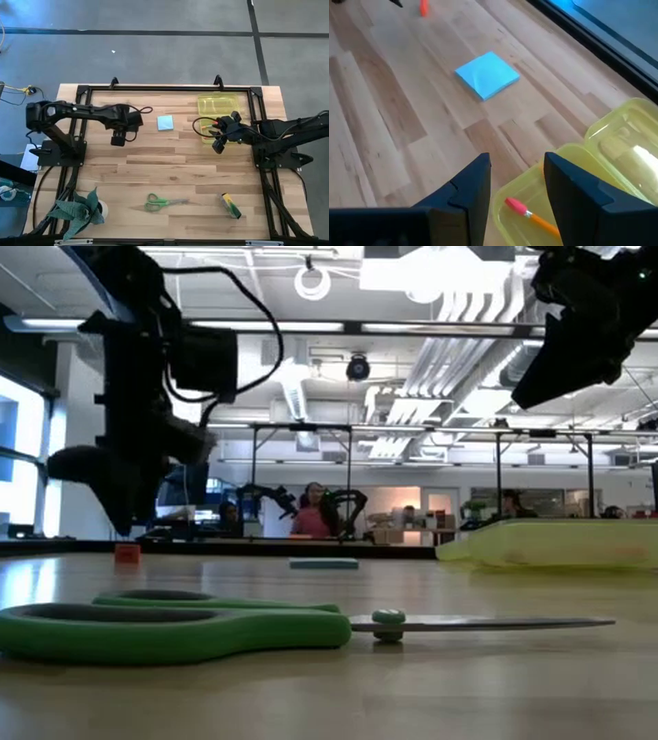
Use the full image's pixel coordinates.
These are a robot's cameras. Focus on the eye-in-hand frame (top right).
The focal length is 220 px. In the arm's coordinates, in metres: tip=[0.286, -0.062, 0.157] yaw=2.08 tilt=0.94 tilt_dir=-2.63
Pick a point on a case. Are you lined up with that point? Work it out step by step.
Case: at (619, 157)
Spot straight below the gripper: (510, 221)
Error right in the image ≈ 0.148 m
Error up in the image ≈ 0.081 m
Image right, in the arm's axes = (cos(yaw), sin(yaw)) = (cos(2.08), sin(2.08)) = (-0.487, 0.873)
Image up, in the arm's axes = (-sin(yaw), cos(yaw)) = (-0.873, -0.487)
Move = error right × image right + error up × image up = 0.148 × (-0.487, 0.873) + 0.081 × (-0.873, -0.487) = (-0.143, 0.090) m
Goal = tip + move = (0.286, -0.062) + (-0.143, 0.090) = (0.143, 0.028) m
Distance to move = √((-0.143)² + 0.090²) = 0.169 m
Lined up (within 0.02 m)? 0.169 ≥ 0.02, so no
